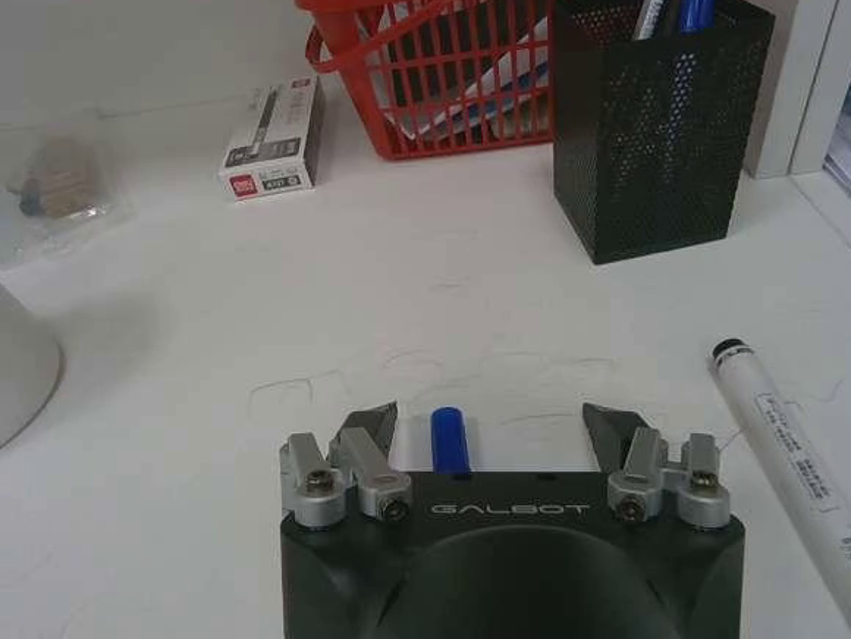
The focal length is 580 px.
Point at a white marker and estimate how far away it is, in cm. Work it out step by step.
Location: (812, 481)
Endpoints: (788, 513), (838, 483)
Apparent size = √((838 − 788)² + (513 − 483)²) = 58 px
Physical size ≈ 1.8 cm
Depth = focal length × physical size ÷ apparent size = 580 × 1.8 ÷ 58 = 18.0 cm
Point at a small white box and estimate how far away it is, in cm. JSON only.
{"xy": [275, 135], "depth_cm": 39.9}
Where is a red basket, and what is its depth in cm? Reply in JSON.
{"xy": [440, 38], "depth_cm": 33.0}
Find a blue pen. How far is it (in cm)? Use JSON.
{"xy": [448, 438], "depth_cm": 21.1}
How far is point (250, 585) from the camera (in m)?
0.194
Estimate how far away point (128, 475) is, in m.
0.233
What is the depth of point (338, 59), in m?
0.333
